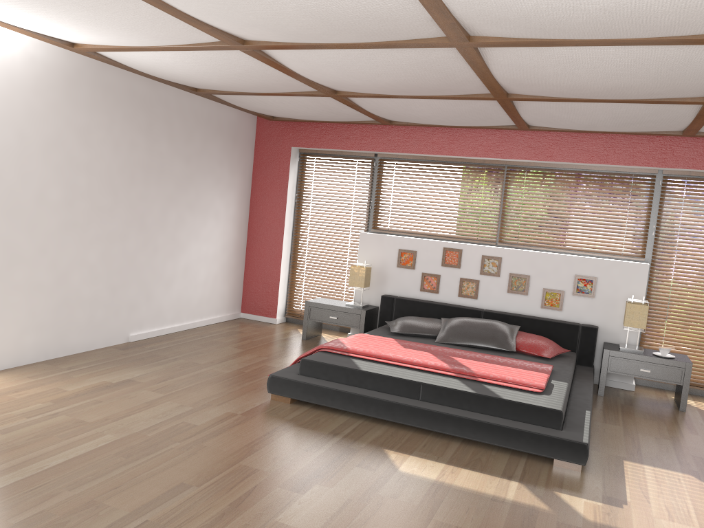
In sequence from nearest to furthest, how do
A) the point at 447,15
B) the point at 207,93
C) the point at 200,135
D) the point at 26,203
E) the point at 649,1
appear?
the point at 649,1 < the point at 447,15 < the point at 26,203 < the point at 207,93 < the point at 200,135

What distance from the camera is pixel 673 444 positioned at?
4.32 metres

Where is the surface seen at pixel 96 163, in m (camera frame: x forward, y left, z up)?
(5.11, 2.14, 0.84)

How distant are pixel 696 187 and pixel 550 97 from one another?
89.6 inches

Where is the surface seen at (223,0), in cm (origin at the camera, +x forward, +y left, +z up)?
(284, 60, 123)

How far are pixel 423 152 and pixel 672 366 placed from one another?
3150mm

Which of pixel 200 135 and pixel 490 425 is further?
pixel 200 135

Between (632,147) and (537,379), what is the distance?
8.98 feet

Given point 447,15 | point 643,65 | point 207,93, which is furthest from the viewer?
point 207,93

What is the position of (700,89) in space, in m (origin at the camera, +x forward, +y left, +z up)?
(3.73, -2.13, 1.07)

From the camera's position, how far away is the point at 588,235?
6107 mm

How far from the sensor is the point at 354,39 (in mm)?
3369

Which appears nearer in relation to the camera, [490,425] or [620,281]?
[490,425]

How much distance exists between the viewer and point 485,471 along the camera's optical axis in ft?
11.5

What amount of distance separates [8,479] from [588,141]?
5404 millimetres

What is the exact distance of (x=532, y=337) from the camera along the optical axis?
216 inches

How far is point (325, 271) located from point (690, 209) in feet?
12.6

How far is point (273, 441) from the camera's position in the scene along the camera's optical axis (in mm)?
3663

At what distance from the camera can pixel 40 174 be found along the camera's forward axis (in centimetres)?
461

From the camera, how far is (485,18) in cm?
281

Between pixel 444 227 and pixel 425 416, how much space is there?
3.07 m

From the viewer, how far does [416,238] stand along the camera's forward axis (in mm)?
6486
